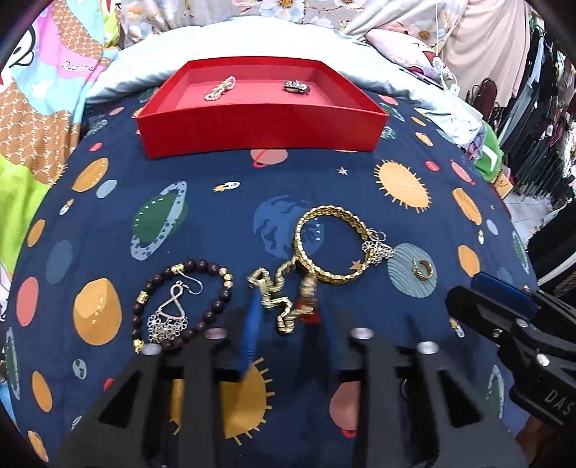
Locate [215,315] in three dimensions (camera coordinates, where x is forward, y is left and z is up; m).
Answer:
(0.117, 0.042, -0.047)

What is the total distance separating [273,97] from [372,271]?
276 millimetres

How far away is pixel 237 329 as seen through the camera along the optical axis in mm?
82

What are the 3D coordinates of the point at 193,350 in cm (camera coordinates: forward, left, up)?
(6.5, 3.3, -4.1)

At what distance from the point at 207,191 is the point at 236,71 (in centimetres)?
28.5

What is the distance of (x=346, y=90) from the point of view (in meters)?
0.254

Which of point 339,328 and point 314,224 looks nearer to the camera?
point 339,328

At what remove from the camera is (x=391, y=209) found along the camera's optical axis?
18.2cm

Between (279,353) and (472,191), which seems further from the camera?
(472,191)

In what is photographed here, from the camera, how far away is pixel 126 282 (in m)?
0.117

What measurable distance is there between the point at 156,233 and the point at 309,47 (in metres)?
0.673

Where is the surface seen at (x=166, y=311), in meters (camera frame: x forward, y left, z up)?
(0.114, 0.073, -0.047)

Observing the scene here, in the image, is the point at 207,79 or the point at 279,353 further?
the point at 207,79

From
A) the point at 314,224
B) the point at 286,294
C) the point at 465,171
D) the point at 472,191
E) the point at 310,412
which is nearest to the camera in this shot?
the point at 310,412

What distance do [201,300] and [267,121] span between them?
0.152m

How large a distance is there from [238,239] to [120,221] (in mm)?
102

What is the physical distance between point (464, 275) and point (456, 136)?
554 millimetres

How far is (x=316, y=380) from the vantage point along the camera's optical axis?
10.4 centimetres

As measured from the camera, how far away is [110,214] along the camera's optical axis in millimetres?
142

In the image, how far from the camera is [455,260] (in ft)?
0.528

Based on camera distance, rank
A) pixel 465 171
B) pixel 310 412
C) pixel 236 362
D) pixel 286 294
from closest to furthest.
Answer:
pixel 236 362 → pixel 310 412 → pixel 286 294 → pixel 465 171

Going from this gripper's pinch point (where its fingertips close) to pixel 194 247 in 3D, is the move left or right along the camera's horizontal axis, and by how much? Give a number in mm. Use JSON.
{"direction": "left", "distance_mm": 63}

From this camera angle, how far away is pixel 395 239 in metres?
0.165

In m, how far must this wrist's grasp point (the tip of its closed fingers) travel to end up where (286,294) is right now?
0.002

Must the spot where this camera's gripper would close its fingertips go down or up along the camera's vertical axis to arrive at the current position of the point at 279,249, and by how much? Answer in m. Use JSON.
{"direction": "up", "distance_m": 0.024}

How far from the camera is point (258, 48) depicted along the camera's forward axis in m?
0.381

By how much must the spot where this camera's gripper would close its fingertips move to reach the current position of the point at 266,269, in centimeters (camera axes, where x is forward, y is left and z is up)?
(0.7, 1.3, 1.2)
